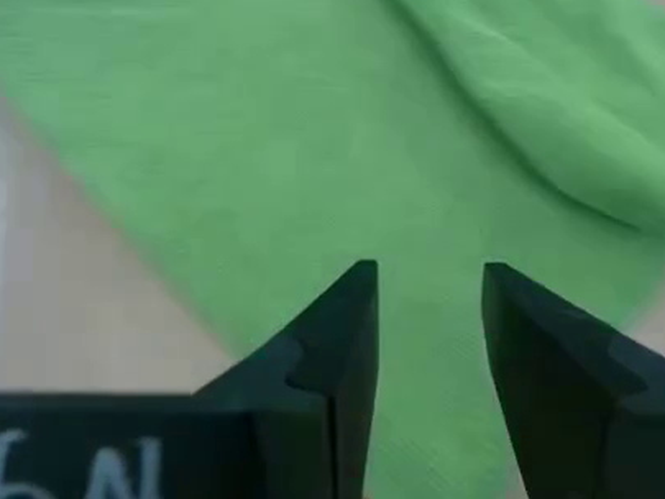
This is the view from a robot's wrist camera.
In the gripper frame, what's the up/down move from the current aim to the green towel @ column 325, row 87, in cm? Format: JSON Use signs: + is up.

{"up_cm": 2.8}

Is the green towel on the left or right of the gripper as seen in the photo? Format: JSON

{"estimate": "left"}

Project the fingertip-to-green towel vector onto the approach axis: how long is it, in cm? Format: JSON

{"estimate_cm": 10.4}

